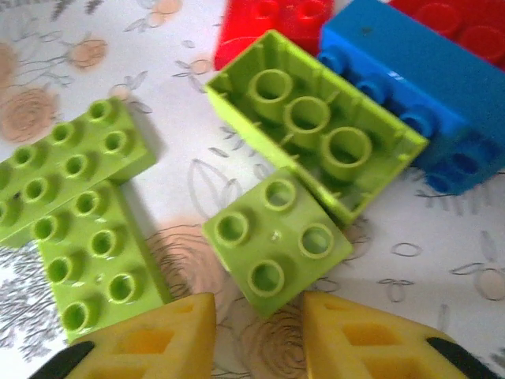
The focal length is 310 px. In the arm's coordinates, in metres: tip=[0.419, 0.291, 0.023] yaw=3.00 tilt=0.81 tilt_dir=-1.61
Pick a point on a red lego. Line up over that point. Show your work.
Red lego: pixel (298, 19)
Spot straight below the gripper: (258, 306)
Offset right in the picture ~ 0.019 m
Offset up in the picture ~ 0.094 m
Picture right, in the arm's axes = (cos(yaw), sin(yaw)) = (cos(3.00), sin(3.00)) = (-0.990, 0.141)
Picture up, in the arm's axes = (-sin(yaw), cos(yaw)) = (-0.141, -0.990)
Move = offset right * picture right + offset up * picture up = 0.019 * (-0.990, 0.141) + 0.094 * (-0.141, -0.990) = (-0.032, -0.090) m
New position = tip + move = (0.419, 0.291) + (-0.032, -0.090) = (0.387, 0.201) m
Length of the move = sqrt((-0.032)**2 + (-0.090)**2) = 0.096 m
Already lined up (within 0.02 m)? 0.096 >= 0.02, so no
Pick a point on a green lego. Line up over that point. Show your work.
Green lego: pixel (274, 238)
Spot straight below the gripper: (258, 306)
Offset right in the picture ~ 0.007 m
Offset up in the picture ~ 0.018 m
Picture right, in the arm's axes = (cos(yaw), sin(yaw)) = (cos(3.00), sin(3.00)) = (-0.990, 0.141)
Picture up, in the arm's axes = (-sin(yaw), cos(yaw)) = (-0.141, -0.990)
Move = offset right * picture right + offset up * picture up = 0.007 * (-0.990, 0.141) + 0.018 * (-0.141, -0.990) = (-0.009, -0.017) m
New position = tip + move = (0.419, 0.291) + (-0.009, -0.017) = (0.410, 0.274) m
Length of the move = sqrt((-0.009)**2 + (-0.017)**2) = 0.019 m
Already lined up (within 0.02 m)? 0.019 < 0.02, so yes
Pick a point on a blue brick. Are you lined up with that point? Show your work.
Blue brick: pixel (440, 88)
Spot straight below the gripper: (258, 306)
Offset right in the picture ~ 0.053 m
Offset up in the picture ~ 0.053 m
Picture right, in the arm's axes = (cos(yaw), sin(yaw)) = (cos(3.00), sin(3.00)) = (-0.990, 0.141)
Picture up, in the arm's axes = (-sin(yaw), cos(yaw)) = (-0.141, -0.990)
Move = offset right * picture right + offset up * picture up = 0.053 * (-0.990, 0.141) + 0.053 * (-0.141, -0.990) = (-0.060, -0.045) m
New position = tip + move = (0.419, 0.291) + (-0.060, -0.045) = (0.359, 0.246) m
Length of the move = sqrt((-0.060)**2 + (-0.045)**2) = 0.075 m
Lined up (within 0.02 m)? 0.075 >= 0.02, so no
